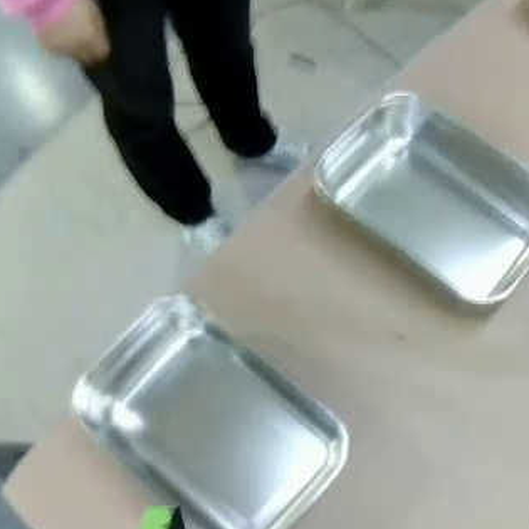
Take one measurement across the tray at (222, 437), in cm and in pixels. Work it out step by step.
Actual size ≈ 18.9 cm
Edge pixels: (123, 337), (300, 514)
Apparent size = √((300 − 123)² + (514 − 337)²) = 250 px
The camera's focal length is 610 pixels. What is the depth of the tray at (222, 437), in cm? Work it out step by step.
Depth = focal length × actual size / apparent size = 610 × 18.9 / 250 = 46.1 cm
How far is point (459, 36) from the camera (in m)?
0.57
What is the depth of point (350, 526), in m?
0.45
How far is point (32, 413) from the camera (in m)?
1.47
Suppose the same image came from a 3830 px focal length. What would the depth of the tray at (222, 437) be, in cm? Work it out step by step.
Depth = focal length × actual size / apparent size = 3830 × 18.9 / 250 = 289.5 cm
